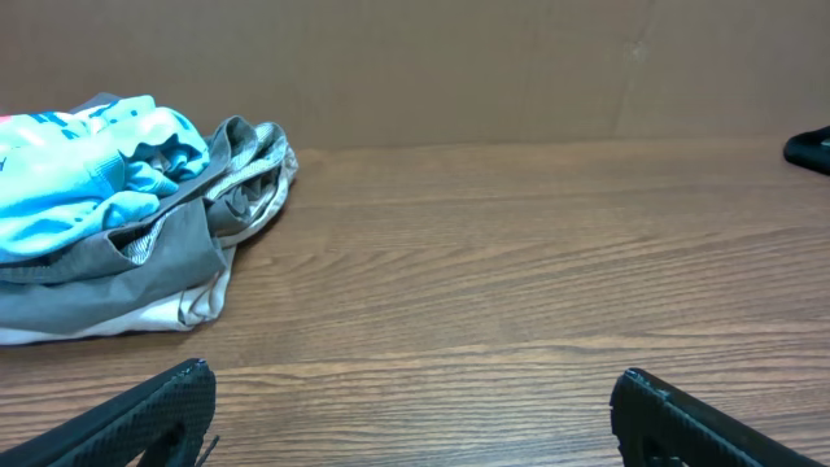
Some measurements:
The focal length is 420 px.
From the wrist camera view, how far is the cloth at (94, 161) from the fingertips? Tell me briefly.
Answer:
Around 299mm to the cloth at (94, 161).
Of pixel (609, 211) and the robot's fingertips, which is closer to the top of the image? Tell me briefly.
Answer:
Pixel (609, 211) is closer to the top edge than the robot's fingertips.
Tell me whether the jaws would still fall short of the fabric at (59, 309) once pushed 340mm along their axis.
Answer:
No.
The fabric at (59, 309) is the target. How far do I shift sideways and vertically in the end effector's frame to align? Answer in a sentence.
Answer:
It's 223mm to the left and 84mm down.
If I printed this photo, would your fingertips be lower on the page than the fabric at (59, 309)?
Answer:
Yes.
